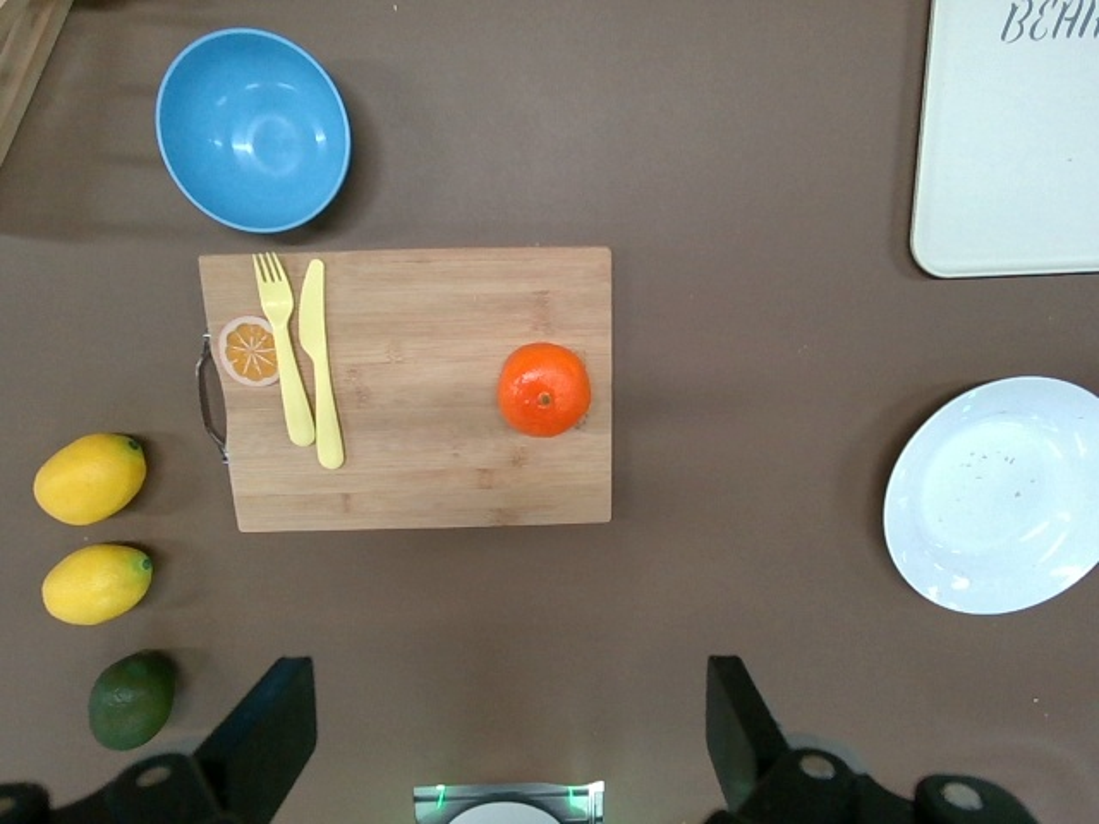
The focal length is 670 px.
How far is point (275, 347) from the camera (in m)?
0.534
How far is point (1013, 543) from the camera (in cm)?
62.3
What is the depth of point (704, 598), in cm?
62.6
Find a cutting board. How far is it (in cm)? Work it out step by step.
Pixel: (406, 388)
Edge pixels: (222, 394), (610, 384)
Size in the image = √((610 - 222)² + (394 - 384)²) = 388 px
Physical size ≈ 32.3 cm
Depth = focal length · physical size / size in the image = 670 · 32.3 / 388 = 55.8 cm
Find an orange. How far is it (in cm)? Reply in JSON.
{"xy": [545, 388], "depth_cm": 50.0}
